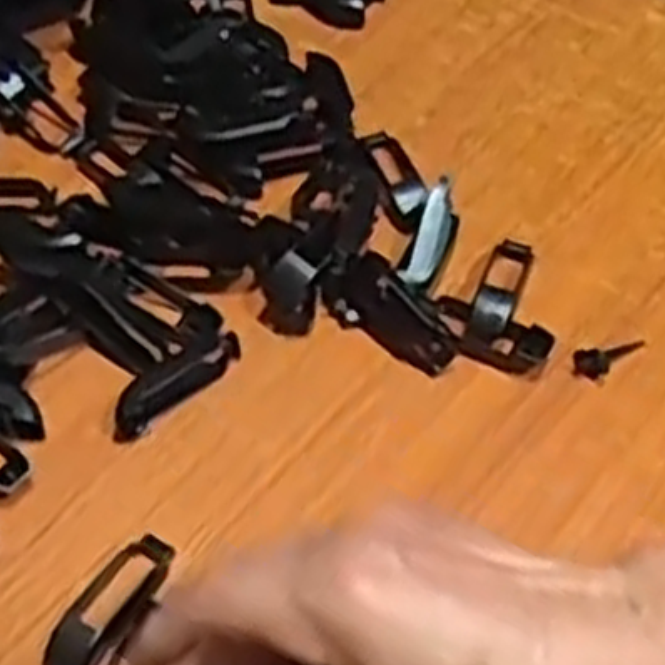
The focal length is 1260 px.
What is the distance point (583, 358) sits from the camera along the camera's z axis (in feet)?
1.549

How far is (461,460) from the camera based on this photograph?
453 mm

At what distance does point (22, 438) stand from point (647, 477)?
225 millimetres

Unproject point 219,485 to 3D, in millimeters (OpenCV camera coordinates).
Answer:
(-40, 55, 451)

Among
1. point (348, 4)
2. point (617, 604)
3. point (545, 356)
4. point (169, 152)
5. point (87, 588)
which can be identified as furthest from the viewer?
point (348, 4)

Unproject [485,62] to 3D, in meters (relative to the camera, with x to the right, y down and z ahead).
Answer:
(0.070, -0.124, 0.577)

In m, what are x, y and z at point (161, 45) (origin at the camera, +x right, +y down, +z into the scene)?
(-0.078, -0.130, 0.568)

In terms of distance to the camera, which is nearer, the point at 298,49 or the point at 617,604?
the point at 617,604

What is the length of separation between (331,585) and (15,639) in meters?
0.143

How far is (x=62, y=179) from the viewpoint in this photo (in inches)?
21.38

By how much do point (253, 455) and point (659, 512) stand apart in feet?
0.475

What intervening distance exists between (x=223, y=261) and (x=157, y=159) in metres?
0.060

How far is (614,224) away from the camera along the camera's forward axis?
515mm

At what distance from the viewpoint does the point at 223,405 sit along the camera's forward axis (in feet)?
1.556

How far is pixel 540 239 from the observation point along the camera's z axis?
51.3 cm

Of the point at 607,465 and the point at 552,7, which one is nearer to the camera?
the point at 607,465

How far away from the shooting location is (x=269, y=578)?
339 millimetres

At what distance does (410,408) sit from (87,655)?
0.472ft

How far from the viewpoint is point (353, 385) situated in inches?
18.66

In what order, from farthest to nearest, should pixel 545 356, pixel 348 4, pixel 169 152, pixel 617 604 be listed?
pixel 348 4 > pixel 169 152 > pixel 545 356 > pixel 617 604

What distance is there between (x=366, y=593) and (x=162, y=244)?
226mm

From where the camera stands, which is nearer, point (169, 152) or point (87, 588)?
point (87, 588)

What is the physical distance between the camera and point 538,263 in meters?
0.503
